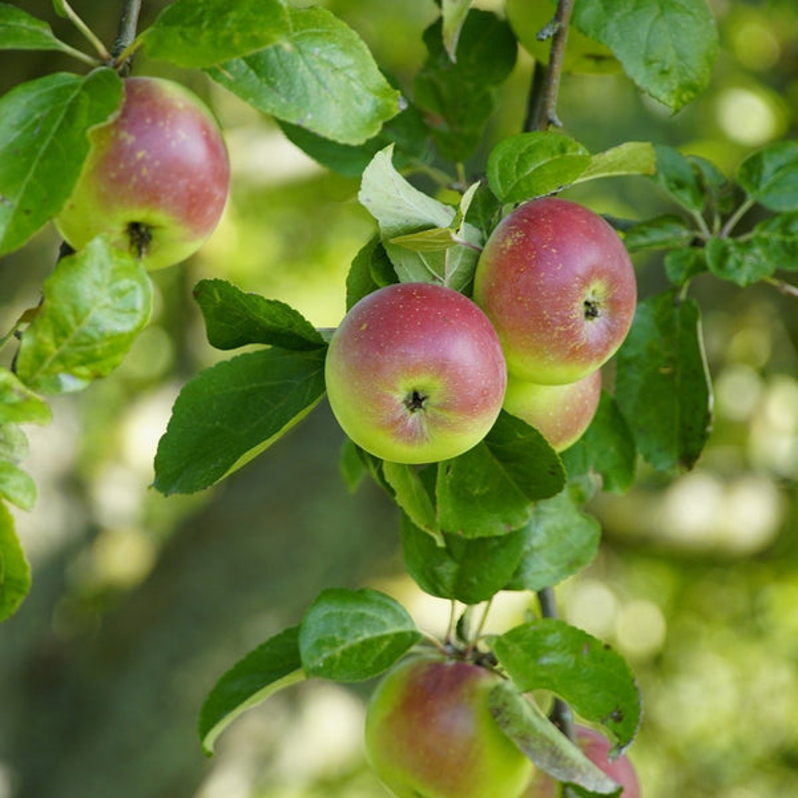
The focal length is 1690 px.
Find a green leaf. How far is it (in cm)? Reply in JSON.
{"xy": [315, 80], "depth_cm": 64.0}
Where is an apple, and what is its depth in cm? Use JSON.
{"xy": [150, 176], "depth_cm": 66.4}
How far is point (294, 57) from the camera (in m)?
0.639
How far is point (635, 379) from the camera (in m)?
0.798
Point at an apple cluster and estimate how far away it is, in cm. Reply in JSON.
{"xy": [488, 341], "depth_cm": 62.7}
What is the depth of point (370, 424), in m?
0.615
